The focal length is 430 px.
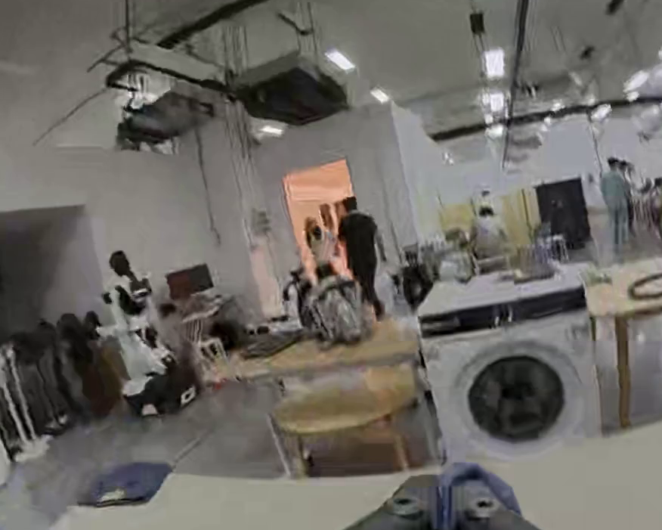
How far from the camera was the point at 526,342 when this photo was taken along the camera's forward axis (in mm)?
1297

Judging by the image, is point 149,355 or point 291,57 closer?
point 149,355

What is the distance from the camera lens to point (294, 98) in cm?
567.7

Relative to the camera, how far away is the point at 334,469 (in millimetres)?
2085

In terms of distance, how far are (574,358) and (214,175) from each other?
619.8 cm

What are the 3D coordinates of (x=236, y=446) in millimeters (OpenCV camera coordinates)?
(-699, 1212, 2775)

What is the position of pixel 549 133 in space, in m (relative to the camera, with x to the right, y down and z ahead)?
(4.169, -2.691, 7.443)

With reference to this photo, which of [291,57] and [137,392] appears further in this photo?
[291,57]

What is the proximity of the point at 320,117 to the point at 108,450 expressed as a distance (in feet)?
17.57

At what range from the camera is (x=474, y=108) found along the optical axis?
8063 mm

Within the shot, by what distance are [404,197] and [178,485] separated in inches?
221.46

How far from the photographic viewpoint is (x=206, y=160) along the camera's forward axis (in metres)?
6.61

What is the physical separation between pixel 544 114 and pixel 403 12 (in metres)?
3.42

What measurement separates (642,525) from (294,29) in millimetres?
8516

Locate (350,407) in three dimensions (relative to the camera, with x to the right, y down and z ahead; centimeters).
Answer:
(6.9, 63.1, 184.6)

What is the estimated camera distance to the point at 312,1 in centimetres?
655.6

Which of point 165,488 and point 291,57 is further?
point 291,57

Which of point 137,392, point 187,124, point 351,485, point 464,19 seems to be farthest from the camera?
point 464,19

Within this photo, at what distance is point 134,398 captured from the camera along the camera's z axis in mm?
3767

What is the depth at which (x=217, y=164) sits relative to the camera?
6.55 metres

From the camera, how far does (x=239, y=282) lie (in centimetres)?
656.6

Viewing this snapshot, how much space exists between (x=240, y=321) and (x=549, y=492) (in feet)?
20.29

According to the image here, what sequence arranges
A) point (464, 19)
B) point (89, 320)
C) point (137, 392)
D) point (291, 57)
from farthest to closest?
point (464, 19) > point (291, 57) > point (89, 320) > point (137, 392)
